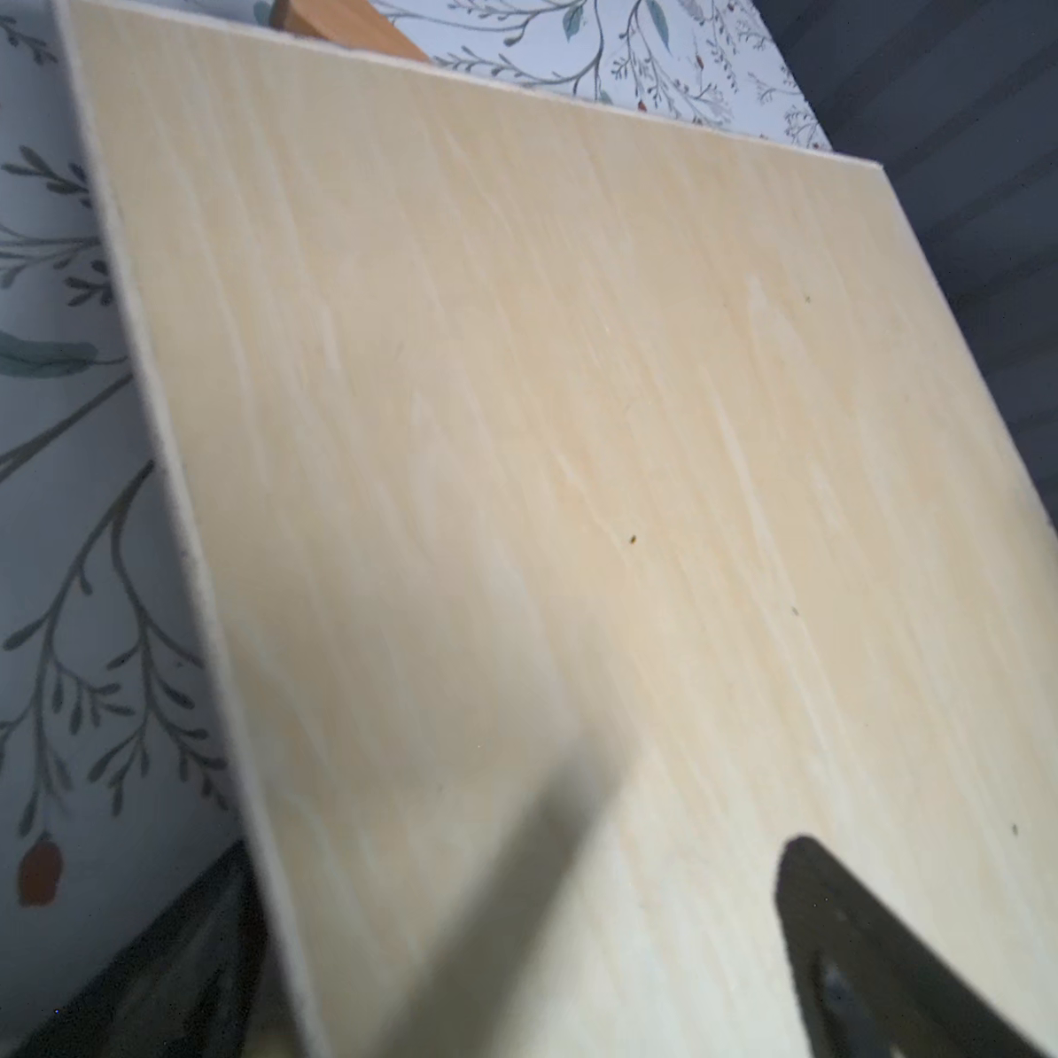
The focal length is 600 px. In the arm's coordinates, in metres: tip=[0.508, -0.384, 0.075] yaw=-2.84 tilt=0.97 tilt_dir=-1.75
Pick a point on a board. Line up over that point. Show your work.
Board: pixel (636, 588)
Where the gripper would land: (509, 866)
Error right in the picture ~ 0.033 m
Error up in the picture ~ 0.048 m
Picture right, in the arm's axes = (cos(yaw), sin(yaw)) = (cos(-2.84), sin(-2.84)) = (-0.955, -0.297)
Picture up, in the arm's axes = (-sin(yaw), cos(yaw)) = (0.297, -0.955)
Move = error right * picture right + error up * picture up = 0.033 * (-0.955, -0.297) + 0.048 * (0.297, -0.955) = (-0.017, -0.056) m
Target = tip + move = (0.508, -0.384) + (-0.017, -0.056) = (0.491, -0.440) m
Length of the move = sqrt((-0.017)**2 + (-0.056)**2) = 0.059 m
Lined up to begin with (within 0.02 m)? 0.059 >= 0.02, so no
